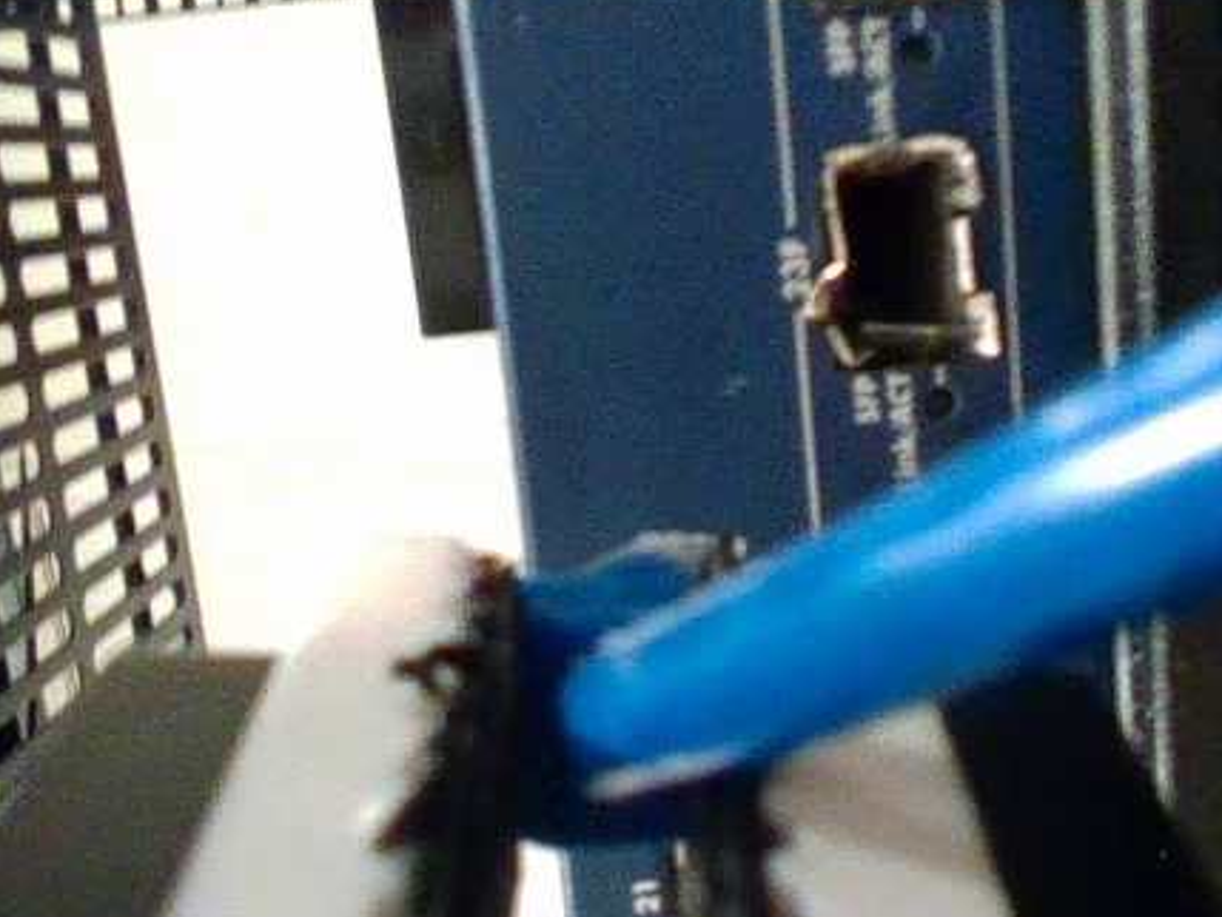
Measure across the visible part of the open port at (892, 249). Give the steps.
Physical size ~ 1.7 cm
Opposite edges: (877, 142), (910, 371)
Size in pixels = sqrt((910 - 877)**2 + (371 - 142)**2) = 231 px
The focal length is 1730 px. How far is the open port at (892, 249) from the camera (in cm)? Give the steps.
Distance = focal length * physical size / size in pixels = 1730 * 1.7 / 231 = 12.7 cm
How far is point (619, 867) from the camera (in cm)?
14.2
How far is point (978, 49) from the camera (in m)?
0.128
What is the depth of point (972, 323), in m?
0.132
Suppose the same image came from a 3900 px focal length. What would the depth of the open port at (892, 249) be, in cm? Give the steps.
Distance = focal length * physical size / size in pixels = 3900 * 1.7 / 231 = 28.7 cm
